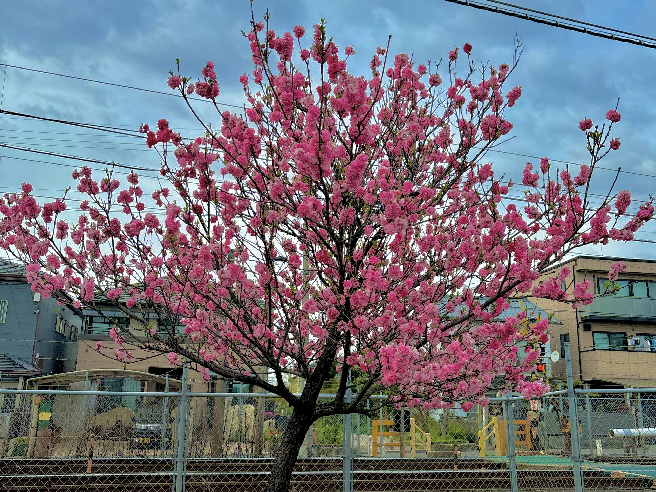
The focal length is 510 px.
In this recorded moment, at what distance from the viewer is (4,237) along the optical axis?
5.58 meters

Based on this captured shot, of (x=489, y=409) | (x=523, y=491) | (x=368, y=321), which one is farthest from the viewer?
(x=489, y=409)

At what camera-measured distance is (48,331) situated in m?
26.0

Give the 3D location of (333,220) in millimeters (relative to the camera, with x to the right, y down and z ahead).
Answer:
(48, -222, 4488)

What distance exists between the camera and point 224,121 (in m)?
4.59

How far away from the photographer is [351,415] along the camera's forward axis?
5.45 metres

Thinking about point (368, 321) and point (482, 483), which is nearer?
point (368, 321)

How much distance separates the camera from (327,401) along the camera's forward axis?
252 inches

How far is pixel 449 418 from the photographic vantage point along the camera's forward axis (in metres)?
10.6

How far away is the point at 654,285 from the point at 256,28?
29.8m

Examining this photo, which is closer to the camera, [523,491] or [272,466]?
[272,466]

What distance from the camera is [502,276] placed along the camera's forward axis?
5105 millimetres

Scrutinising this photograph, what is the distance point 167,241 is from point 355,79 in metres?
2.43

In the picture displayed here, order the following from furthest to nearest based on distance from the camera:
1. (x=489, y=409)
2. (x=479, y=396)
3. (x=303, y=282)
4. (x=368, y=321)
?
(x=489, y=409) > (x=303, y=282) > (x=479, y=396) > (x=368, y=321)

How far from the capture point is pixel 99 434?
989cm

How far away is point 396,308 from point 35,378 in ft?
53.1

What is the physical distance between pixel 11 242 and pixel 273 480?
12.5 ft

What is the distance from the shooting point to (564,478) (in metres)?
8.66

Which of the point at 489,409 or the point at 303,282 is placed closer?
the point at 303,282

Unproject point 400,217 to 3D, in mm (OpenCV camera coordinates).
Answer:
(574, -227, 3990)

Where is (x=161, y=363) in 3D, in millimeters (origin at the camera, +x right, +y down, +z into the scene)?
(-8339, 5895, 25359)

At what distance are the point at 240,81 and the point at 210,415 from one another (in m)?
5.92

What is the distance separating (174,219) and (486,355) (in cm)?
322
